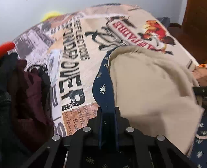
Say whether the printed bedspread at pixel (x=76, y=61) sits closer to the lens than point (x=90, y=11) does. Yes
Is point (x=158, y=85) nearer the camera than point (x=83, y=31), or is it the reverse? point (x=158, y=85)
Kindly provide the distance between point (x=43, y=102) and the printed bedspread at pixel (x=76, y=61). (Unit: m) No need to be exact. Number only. 0.11
